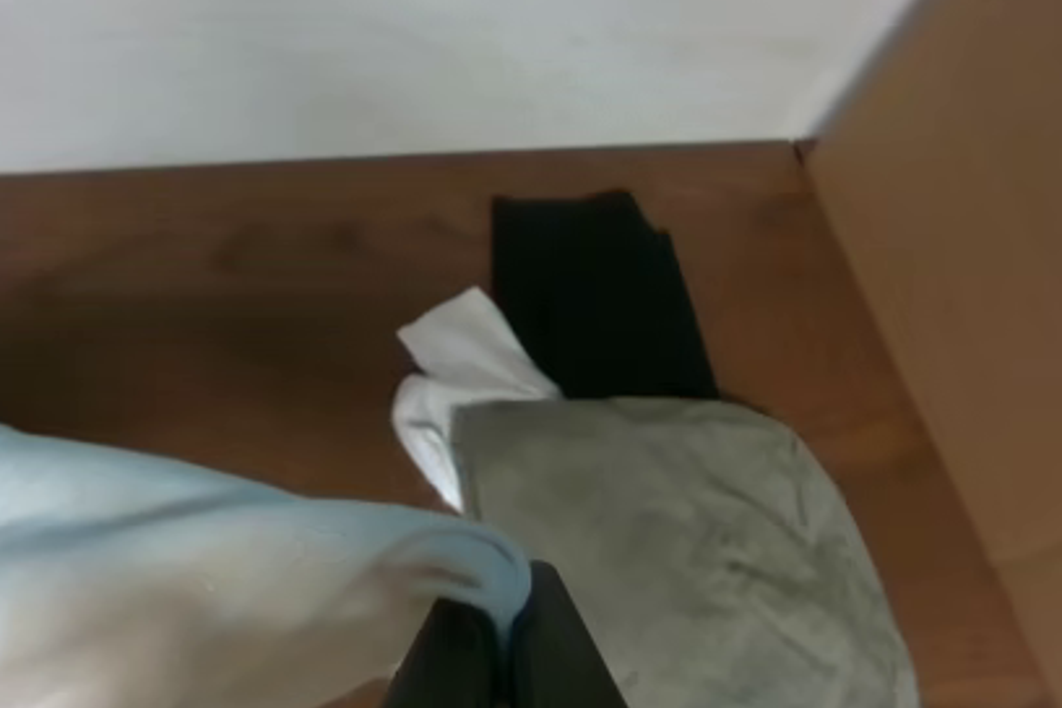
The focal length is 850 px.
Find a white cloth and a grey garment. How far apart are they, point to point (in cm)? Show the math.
White cloth: at (464, 344), depth ≈ 64.9 cm
Grey garment: at (665, 495), depth ≈ 56.5 cm
Gap in the image plane ≈ 17.0 cm
Depth gap = 64.9 − 56.5 = 8.4 cm
Total distance = √(gap in the image plane² + depth gap²) = √(17.0² + 8.4²) = 19.0 cm
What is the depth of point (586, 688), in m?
0.068
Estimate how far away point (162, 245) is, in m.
0.651
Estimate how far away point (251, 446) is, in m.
0.590
